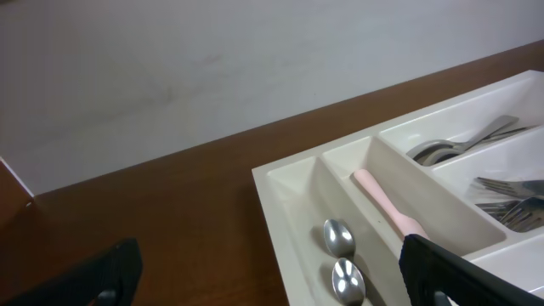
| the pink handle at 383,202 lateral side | Right |
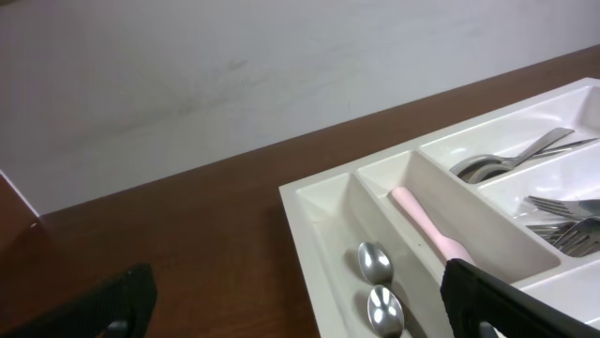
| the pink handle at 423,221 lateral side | Right |
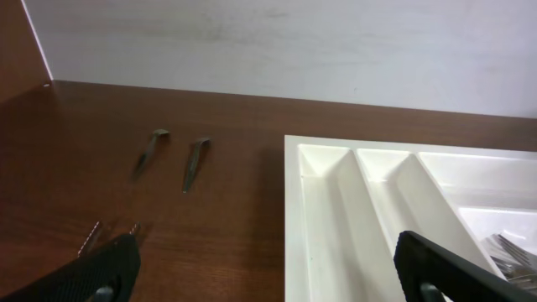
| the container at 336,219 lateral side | Right |
